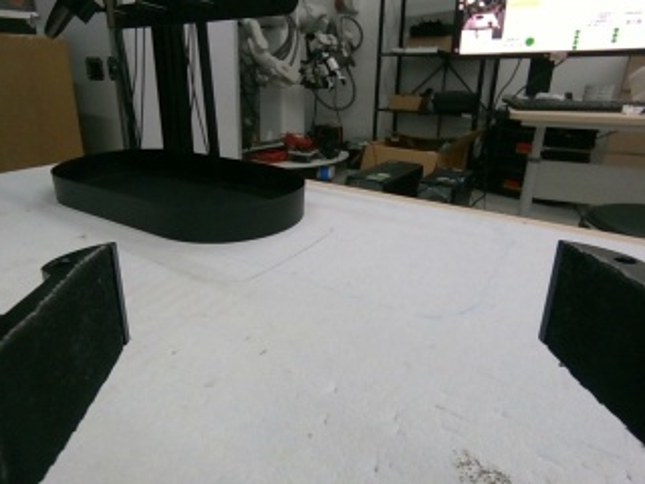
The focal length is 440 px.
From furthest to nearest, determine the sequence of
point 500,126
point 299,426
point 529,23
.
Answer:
1. point 500,126
2. point 529,23
3. point 299,426

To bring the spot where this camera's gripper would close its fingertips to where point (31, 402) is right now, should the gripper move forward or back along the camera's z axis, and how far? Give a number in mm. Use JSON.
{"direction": "back", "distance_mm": 54}

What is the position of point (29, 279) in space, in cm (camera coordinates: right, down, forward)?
(-19.7, 2.5, 27.7)

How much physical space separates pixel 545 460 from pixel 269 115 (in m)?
3.229

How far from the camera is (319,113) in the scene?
3541mm

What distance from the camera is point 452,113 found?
112.09 inches

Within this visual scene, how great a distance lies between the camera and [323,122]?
354.9 centimetres

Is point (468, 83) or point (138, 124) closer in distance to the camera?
point (138, 124)

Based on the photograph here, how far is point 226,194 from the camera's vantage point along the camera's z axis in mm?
462

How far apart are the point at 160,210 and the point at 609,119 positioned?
4.129 feet

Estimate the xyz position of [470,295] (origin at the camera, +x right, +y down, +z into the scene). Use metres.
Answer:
(0.090, 0.033, 0.276)

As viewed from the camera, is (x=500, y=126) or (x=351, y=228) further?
(x=500, y=126)

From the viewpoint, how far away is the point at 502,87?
9.232 feet

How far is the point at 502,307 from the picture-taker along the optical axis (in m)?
0.264

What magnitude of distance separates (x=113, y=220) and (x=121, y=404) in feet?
0.794

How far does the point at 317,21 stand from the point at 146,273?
3.115 metres

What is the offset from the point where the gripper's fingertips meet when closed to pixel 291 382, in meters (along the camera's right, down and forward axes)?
(-0.014, 0.057, 0.084)

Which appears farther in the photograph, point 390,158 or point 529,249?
point 390,158

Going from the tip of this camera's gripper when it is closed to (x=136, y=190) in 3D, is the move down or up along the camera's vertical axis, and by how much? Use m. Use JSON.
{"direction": "up", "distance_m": 0.064}

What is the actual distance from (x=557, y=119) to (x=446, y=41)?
6.040 ft

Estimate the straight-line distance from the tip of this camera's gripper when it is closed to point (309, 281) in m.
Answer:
0.175

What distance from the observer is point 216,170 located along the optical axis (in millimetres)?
487

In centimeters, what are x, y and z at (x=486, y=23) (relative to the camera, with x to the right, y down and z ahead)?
(55.1, -74.0, 152.4)

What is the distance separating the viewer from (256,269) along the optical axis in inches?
11.83

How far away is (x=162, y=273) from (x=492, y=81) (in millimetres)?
2974

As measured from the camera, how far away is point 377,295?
0.893ft

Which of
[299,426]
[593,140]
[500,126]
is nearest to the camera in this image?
[299,426]
